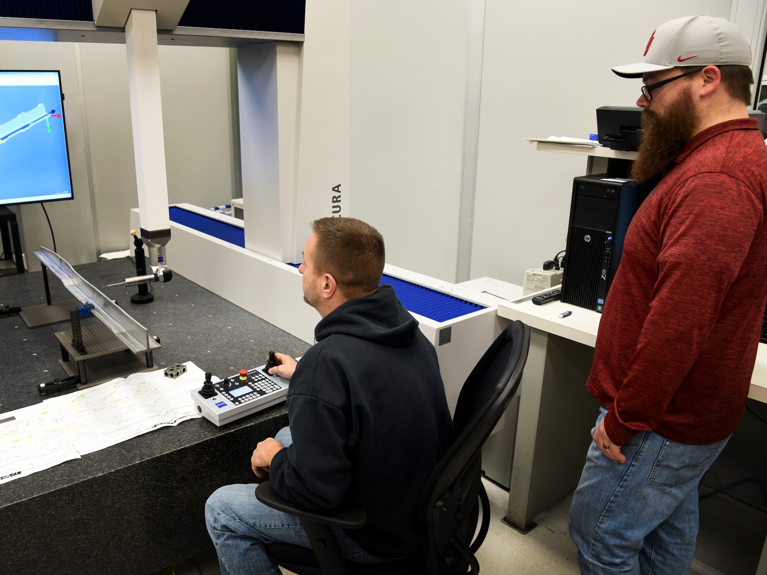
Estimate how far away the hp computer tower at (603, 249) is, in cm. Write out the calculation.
Endpoints: (616, 177), (578, 305)
True span ≈ 39.0 cm
Span in the image = √((616 − 578)² + (305 − 177)²) = 134 px
Focal length ≈ 580 px
Distance = focal length × true span / span in the image = 580 × 39.0 / 134 = 168.8 cm
